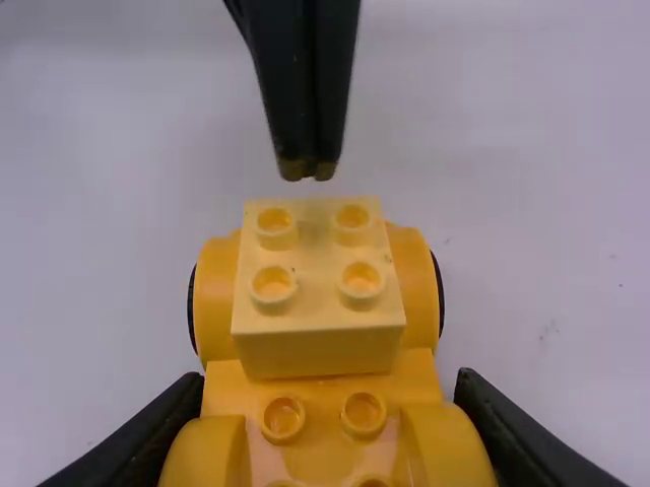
### How wide is the block @ <319, 308>, for grasping purposes? Answer in cm. Digits only.
3.1

### How much distance separates the camera from the block @ <319, 308>? Answer in cm. Digits only.
7.2

